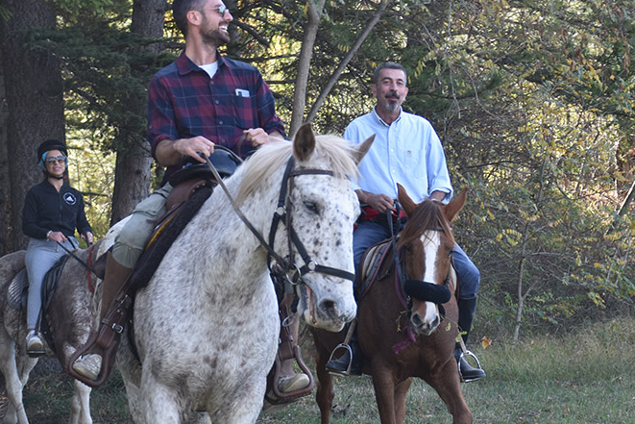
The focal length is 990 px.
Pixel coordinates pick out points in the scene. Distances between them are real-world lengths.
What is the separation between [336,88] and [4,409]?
5.24m

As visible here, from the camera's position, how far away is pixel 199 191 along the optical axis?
17.5ft

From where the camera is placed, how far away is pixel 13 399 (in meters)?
9.58

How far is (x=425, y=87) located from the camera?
11.4 metres

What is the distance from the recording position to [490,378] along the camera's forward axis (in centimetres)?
1100

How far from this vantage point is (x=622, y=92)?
11.6 m

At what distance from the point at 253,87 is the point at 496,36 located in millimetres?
6117

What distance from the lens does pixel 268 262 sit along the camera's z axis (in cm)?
472

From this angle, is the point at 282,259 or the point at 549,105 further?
the point at 549,105

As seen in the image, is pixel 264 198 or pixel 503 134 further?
pixel 503 134

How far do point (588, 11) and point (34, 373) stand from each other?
8.19 metres

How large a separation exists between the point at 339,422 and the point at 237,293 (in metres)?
4.91

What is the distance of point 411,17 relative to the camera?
37.4 ft

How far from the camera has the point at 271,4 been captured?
1198cm

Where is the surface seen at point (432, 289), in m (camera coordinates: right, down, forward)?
(0.67, 0.45, 5.76)

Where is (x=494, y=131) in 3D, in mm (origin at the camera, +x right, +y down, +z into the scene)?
(2158, -988, 12016)

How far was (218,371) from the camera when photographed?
4.81 m

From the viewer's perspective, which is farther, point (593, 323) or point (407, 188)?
point (593, 323)

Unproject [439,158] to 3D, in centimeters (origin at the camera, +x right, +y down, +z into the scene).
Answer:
(88, -39, 713)

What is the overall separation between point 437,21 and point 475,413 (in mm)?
4650

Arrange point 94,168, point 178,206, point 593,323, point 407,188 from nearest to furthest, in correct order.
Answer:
1. point 178,206
2. point 407,188
3. point 593,323
4. point 94,168

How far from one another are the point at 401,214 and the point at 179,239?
225 cm

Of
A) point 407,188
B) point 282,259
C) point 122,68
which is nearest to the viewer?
point 282,259
